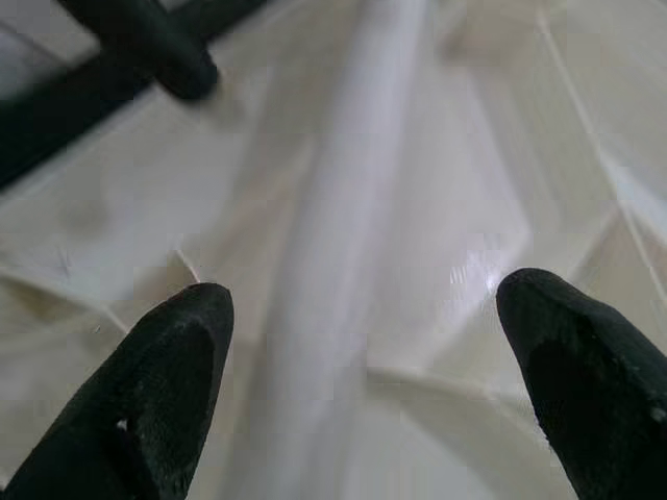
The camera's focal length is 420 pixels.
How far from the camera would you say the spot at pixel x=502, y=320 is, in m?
0.100 meters
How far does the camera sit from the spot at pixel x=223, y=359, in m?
0.095 meters
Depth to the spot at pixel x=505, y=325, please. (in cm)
9.8 centimeters
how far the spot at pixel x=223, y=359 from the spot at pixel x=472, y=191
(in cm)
16.1 centimeters
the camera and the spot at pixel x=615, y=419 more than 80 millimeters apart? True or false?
false
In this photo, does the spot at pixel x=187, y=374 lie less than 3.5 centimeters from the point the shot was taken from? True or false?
false
